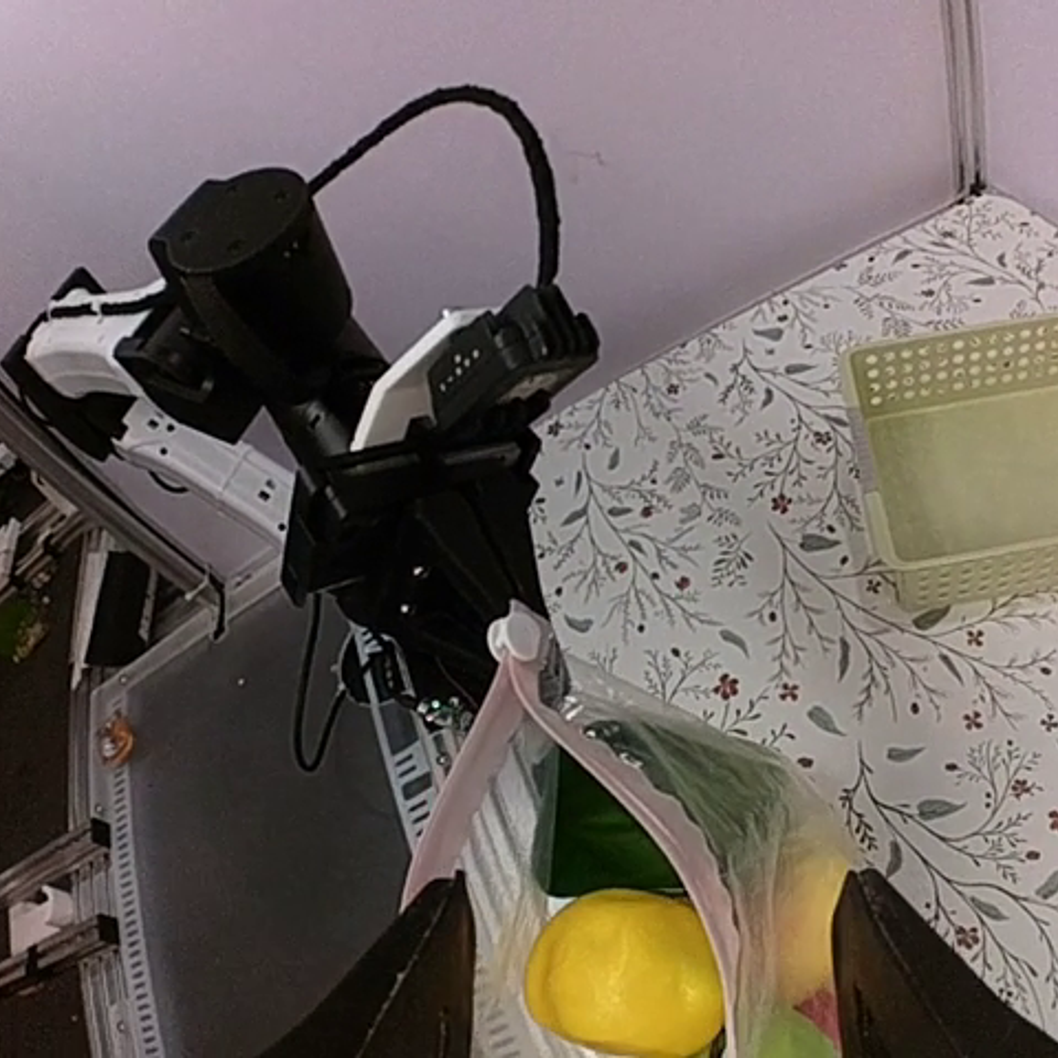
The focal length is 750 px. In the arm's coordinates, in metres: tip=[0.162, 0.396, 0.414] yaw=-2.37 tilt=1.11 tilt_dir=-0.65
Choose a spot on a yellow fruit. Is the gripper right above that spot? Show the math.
Yellow fruit: at (622, 968)
Spot straight below the gripper: (841, 976)
Error right in the picture: about -0.049 m
Error up in the picture: about -0.001 m
Picture right, in the arm's axes = (cos(yaw), sin(yaw)) = (cos(-2.37), sin(-2.37)) = (-0.717, -0.697)
Picture up, in the arm's axes = (-sin(yaw), cos(yaw)) = (0.697, -0.717)
Move = error right * picture right + error up * picture up = -0.049 * (-0.717, -0.697) + (-0.001) * (0.697, -0.717) = (0.034, 0.035) m
Target = tip + move = (0.162, 0.396) + (0.034, 0.035) = (0.196, 0.431) m
Length of the move = sqrt(0.034^2 + 0.035^2) = 0.049 m
Lined up (within 0.02 m)? 0.049 >= 0.02, so no
